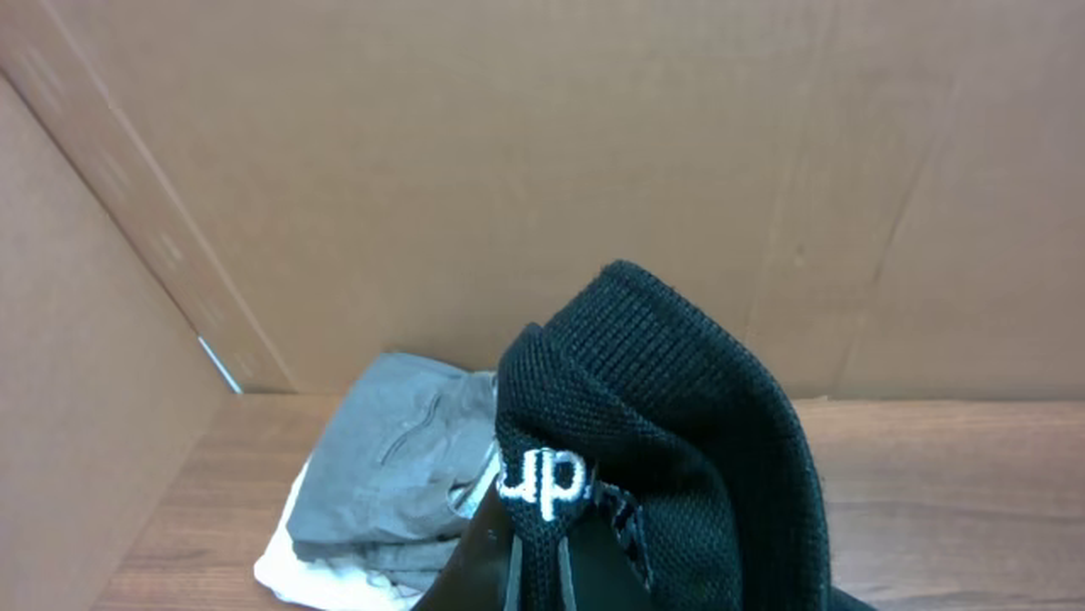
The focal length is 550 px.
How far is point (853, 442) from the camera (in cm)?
72.5
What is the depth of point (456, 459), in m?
0.60
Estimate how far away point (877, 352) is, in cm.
73.1
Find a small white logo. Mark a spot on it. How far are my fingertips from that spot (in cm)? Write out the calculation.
Where the fingertips would meet: pixel (539, 502), depth ≈ 9.5 cm
Small white logo: pixel (567, 494), depth ≈ 8.2 cm
Forward = object depth - fingertip depth = 8.2 - 9.5 = -1.3 cm
Right of the fingertips ≈ 0.4 cm
Down from the fingertips ≈ -0.6 cm
Straight-line distance = sqrt(forward^2 + right^2 + down^2) = sqrt((-1.3)^2 + 0.4^2 + (-0.6)^2) = 1.5 cm
